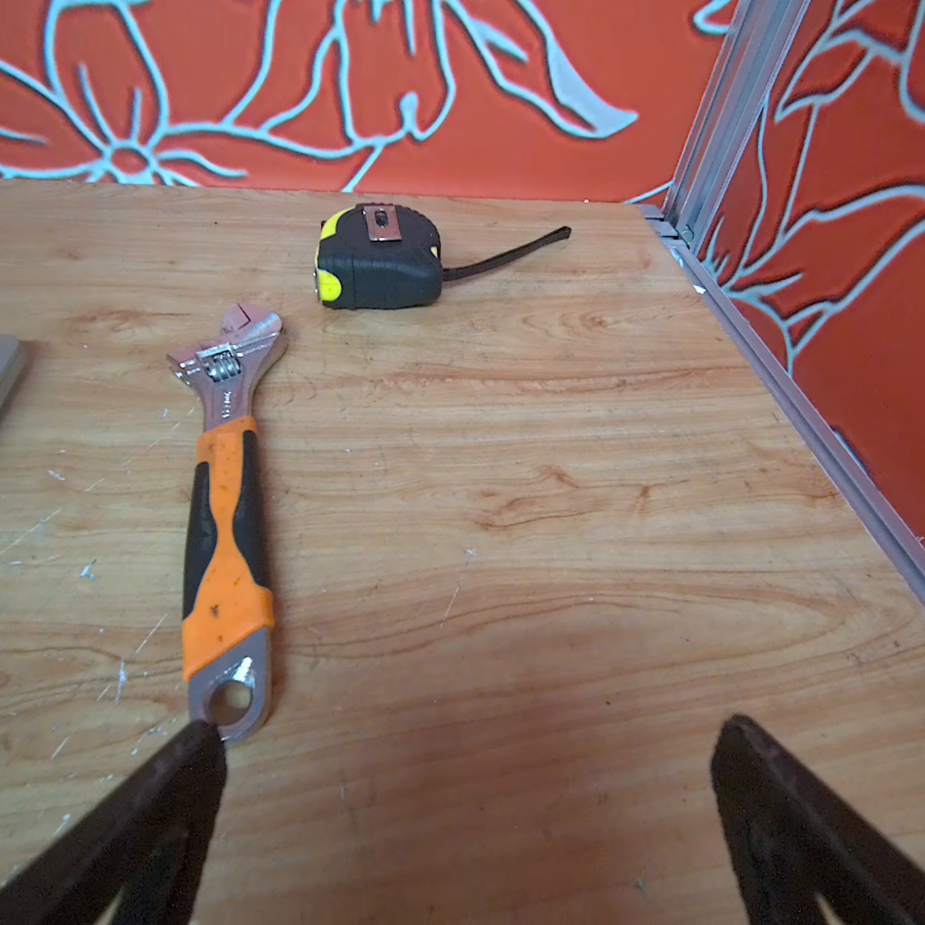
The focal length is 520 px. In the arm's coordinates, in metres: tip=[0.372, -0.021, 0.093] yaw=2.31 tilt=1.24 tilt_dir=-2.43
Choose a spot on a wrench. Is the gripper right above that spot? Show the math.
Wrench: at (225, 527)
Spot straight below the gripper: (453, 842)
Error right in the image ≈ -0.089 m
Error up in the image ≈ 0.085 m
Image right, in the arm's axes = (cos(yaw), sin(yaw)) = (cos(2.31), sin(2.31)) = (-0.674, 0.739)
Image up, in the arm's axes = (-sin(yaw), cos(yaw)) = (-0.739, -0.674)
Move = error right · image right + error up · image up = -0.089 · (-0.674, 0.739) + 0.085 · (-0.739, -0.674) = (-0.003, -0.123) m
New position = tip + move = (0.372, -0.021) + (-0.003, -0.123) = (0.369, -0.144) m
Length of the move = √((-0.003)² + (-0.123)²) = 0.123 m
Lined up (within 0.02 m)? 0.123 ≥ 0.02, so no
